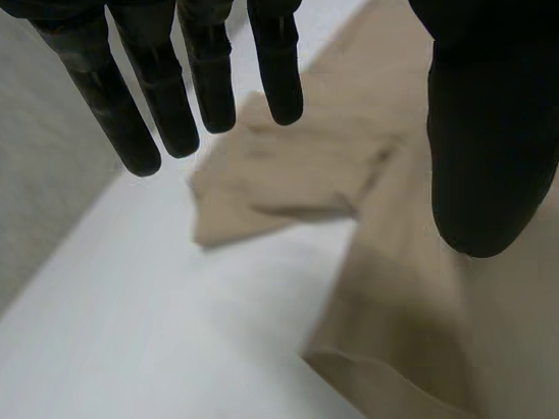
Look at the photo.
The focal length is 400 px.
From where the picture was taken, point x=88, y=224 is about 68.6 centimetres away.
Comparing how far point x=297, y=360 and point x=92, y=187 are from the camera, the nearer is point x=297, y=360.
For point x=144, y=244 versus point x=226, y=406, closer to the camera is point x=226, y=406.
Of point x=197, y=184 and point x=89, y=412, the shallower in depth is point x=89, y=412.
